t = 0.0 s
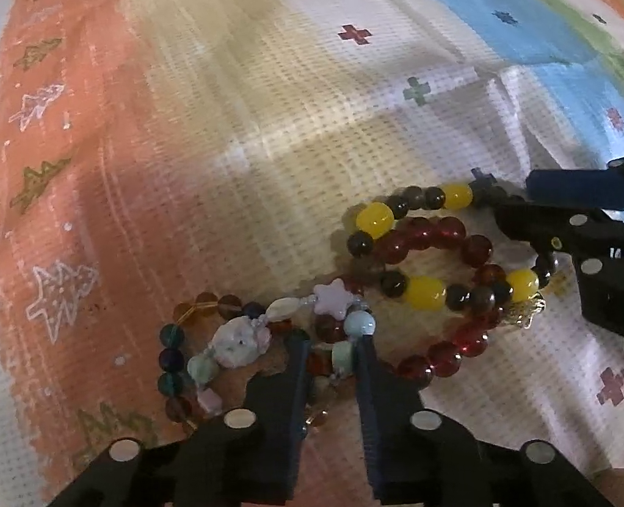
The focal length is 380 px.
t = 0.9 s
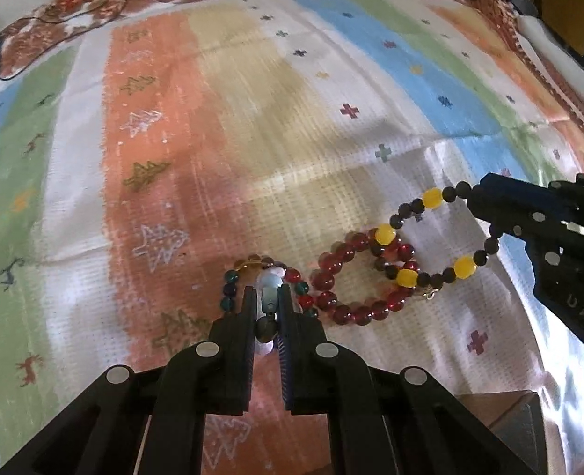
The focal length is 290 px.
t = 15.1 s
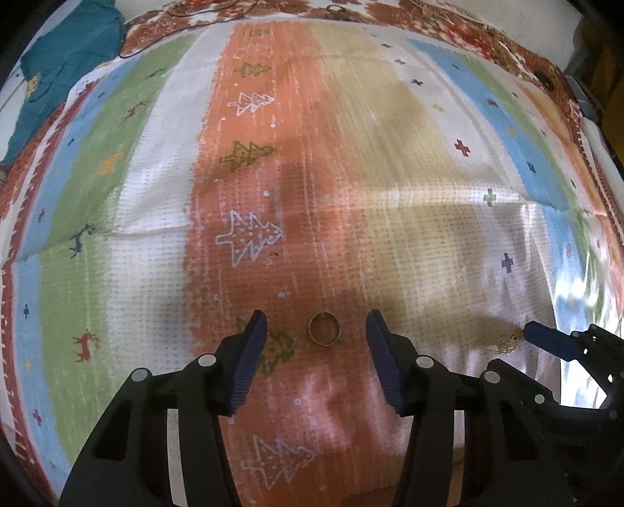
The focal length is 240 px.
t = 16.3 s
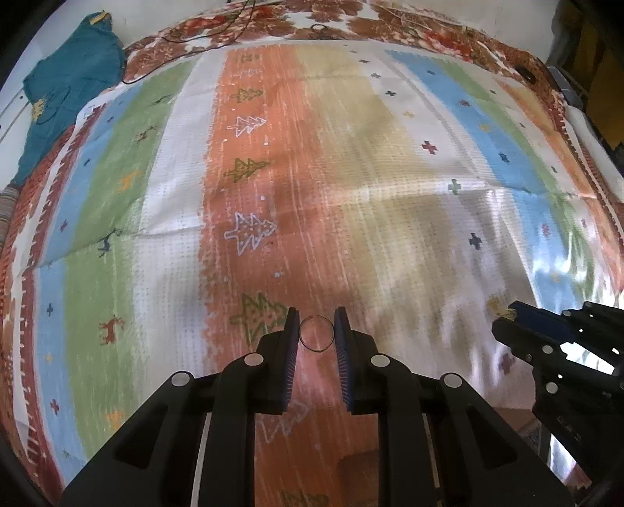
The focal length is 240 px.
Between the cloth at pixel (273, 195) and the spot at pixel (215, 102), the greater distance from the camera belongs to the spot at pixel (215, 102).
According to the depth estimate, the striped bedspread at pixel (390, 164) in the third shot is 16 cm from the camera.
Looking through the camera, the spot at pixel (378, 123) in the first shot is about 16 cm away.
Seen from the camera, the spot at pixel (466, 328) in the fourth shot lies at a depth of 16 cm.
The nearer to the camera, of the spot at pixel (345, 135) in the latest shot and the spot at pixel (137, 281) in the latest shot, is the spot at pixel (137, 281) in the latest shot.
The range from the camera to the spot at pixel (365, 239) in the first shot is 14 cm.
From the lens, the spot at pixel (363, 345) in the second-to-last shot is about 13 cm away.
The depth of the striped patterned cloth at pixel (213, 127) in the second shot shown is 23 cm.
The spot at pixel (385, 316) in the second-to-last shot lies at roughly 13 cm from the camera.
